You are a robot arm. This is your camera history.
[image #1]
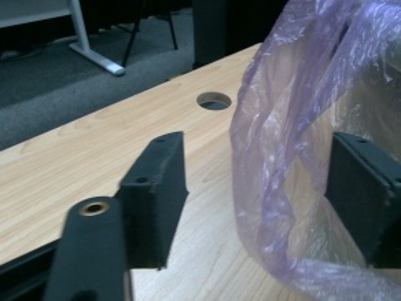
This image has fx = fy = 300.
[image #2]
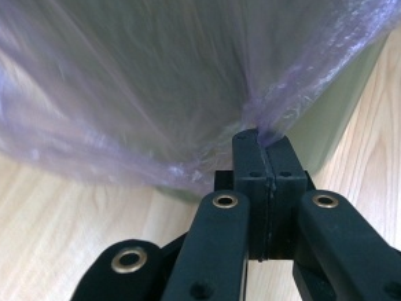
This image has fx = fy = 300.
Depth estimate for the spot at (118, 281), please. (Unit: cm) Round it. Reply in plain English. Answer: About 6 centimeters.
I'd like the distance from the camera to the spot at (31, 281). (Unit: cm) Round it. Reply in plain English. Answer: Maybe 17 centimeters.
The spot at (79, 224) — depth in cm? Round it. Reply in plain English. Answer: I'd say 19 centimeters.
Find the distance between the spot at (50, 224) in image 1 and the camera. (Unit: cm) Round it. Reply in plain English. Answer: Around 27 centimeters.
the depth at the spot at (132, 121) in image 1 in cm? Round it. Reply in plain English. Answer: About 39 centimeters from the camera.
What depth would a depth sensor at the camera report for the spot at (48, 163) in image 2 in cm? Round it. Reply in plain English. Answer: Around 22 centimeters.
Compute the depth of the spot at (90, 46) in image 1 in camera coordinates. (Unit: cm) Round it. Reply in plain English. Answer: Somewhere near 206 centimeters.
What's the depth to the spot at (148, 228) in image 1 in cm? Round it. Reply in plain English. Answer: Estimated at 8 centimeters.
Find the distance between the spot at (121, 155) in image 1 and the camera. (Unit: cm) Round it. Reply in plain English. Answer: 34 centimeters, roughly.
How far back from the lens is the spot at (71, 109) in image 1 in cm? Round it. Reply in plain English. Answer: Maybe 153 centimeters.
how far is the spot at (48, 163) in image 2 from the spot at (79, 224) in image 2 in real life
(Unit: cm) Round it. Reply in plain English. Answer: Estimated: 6 centimeters.
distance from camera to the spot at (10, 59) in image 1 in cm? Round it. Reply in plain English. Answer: 189 centimeters or so.
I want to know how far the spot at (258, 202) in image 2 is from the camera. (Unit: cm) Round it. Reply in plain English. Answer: Around 8 centimeters.
